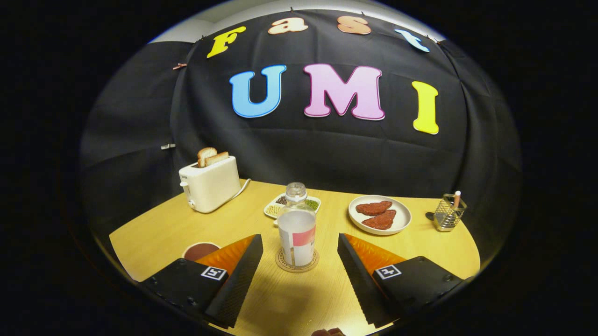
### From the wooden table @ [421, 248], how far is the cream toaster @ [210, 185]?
64.1cm

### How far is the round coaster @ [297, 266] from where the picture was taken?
23.6cm

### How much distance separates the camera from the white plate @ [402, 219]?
35.7cm

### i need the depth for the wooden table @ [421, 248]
24.7cm

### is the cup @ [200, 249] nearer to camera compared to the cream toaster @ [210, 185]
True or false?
True

